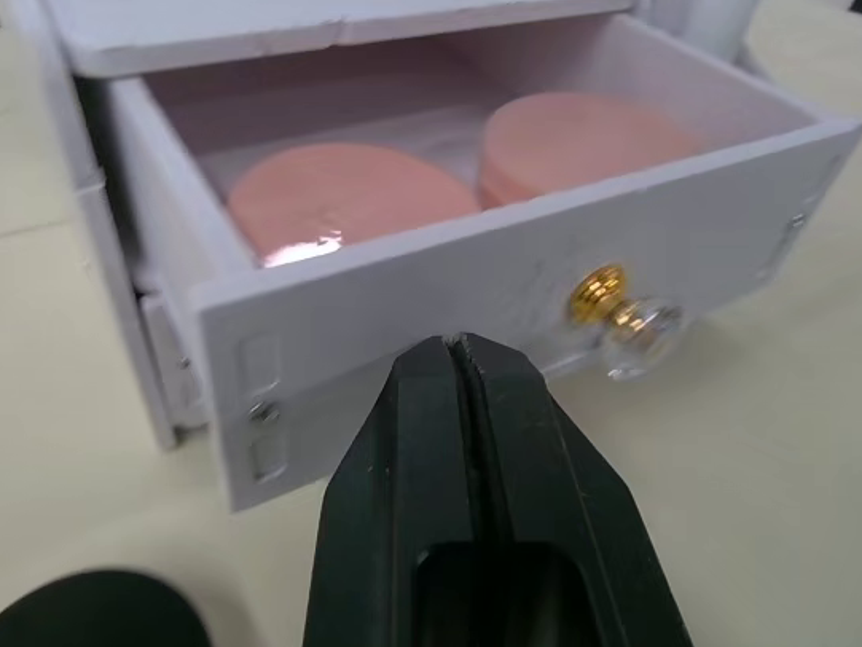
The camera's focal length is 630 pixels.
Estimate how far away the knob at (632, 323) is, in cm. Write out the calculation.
Actual size ≈ 2.1 cm
Edges: (597, 271), (658, 363)
Size in the image = sqrt((658 - 597)^2 + (363 - 271)^2) = 110 px
Distance = focal length * actual size / size in the image = 630 * 2.1 / 110 = 12.0 cm
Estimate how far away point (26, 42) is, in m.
0.122
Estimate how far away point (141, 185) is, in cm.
12.1
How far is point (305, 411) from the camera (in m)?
0.098
